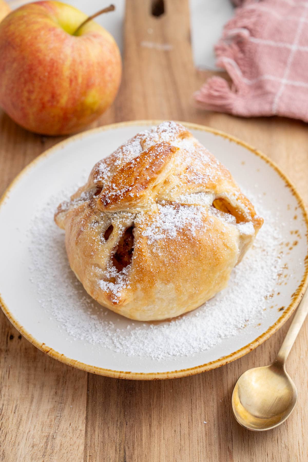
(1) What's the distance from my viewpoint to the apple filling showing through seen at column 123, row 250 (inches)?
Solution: 13.0 inches
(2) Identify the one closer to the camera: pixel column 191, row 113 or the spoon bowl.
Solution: the spoon bowl
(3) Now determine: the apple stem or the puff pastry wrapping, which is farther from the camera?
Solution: the apple stem
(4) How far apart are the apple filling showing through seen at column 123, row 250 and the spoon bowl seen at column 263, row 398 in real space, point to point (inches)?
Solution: 3.8 inches
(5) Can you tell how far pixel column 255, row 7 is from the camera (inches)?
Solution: 19.1 inches
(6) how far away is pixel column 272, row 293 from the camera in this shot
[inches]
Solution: 13.5 inches
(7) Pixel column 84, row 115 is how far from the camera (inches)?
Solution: 16.7 inches
